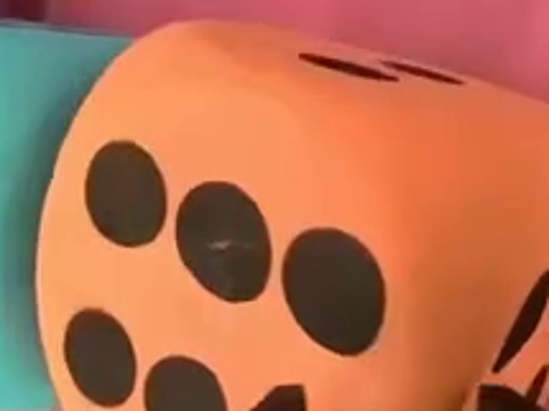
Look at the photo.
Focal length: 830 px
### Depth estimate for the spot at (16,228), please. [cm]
14.6 centimeters

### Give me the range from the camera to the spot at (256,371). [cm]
11.2 centimeters

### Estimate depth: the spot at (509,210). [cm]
11.1 centimeters

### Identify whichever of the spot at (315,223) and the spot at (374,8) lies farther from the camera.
The spot at (374,8)

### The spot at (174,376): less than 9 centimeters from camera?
No

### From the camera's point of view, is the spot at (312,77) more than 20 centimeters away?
No

